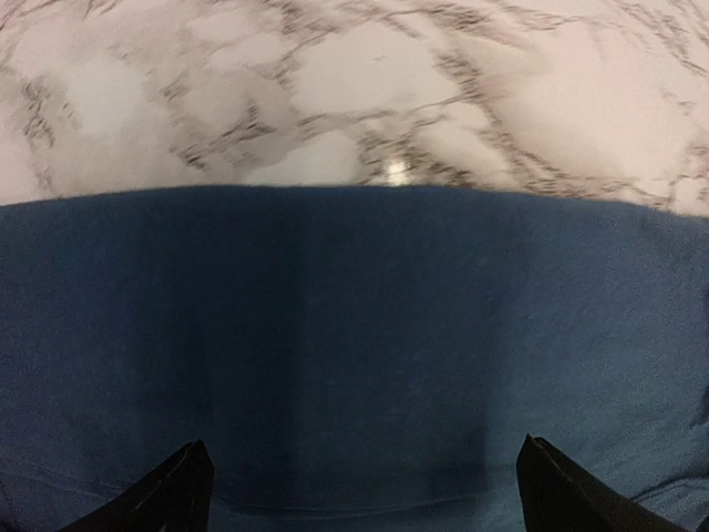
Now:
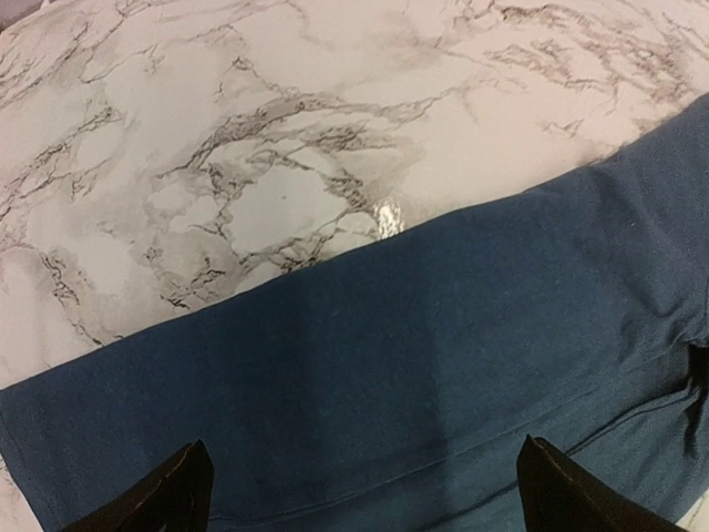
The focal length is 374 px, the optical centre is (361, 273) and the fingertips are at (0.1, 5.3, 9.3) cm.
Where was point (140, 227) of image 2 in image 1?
[166, 57]
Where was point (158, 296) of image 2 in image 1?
[167, 148]
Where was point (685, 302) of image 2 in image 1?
out of view
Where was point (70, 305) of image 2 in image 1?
[40, 148]
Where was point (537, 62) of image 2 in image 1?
[660, 30]
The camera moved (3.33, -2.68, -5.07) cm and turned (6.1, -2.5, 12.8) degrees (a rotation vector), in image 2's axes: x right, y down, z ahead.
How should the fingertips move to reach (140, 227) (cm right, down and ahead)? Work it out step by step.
In image 1: (166, 57)
Lens distortion: too large to triangulate
Depth ~ 17.1 cm
Right of the camera ~ -11.6 cm
Down from the camera ~ -2.4 cm
From the fingertips = (right, down, depth) - fingertips = (-11.6, -2.4, 17.1) - (0.1, 5.3, 9.3) = (-11.7, -7.7, 7.8) cm
Between the fingers? no
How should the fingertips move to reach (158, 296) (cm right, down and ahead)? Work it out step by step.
In image 1: (167, 148)
Lens distortion: too large to triangulate
Depth ~ 16.8 cm
Right of the camera ~ -10.1 cm
Down from the camera ~ 1.1 cm
From the fingertips = (right, down, depth) - fingertips = (-10.1, 1.1, 16.8) - (0.1, 5.3, 9.3) = (-10.2, -4.2, 7.5) cm
Between the fingers? no
